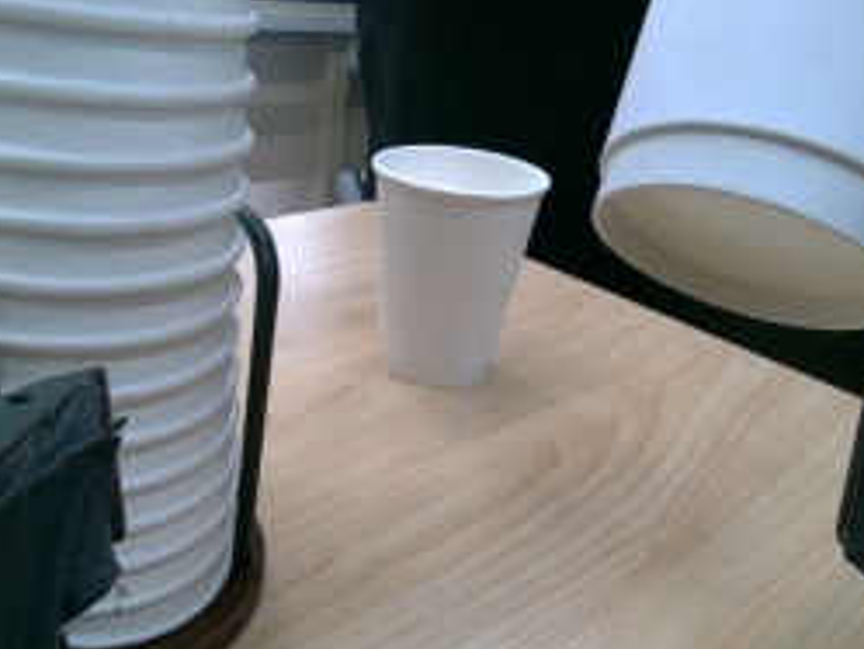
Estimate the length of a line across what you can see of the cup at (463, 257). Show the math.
Actual size ≈ 12.9 cm
Edges: (463, 150), (463, 386)
Size in pixels = 386 - 150 = 236 px
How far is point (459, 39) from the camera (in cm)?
138.5
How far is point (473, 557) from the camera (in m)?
0.29
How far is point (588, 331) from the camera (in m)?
0.49
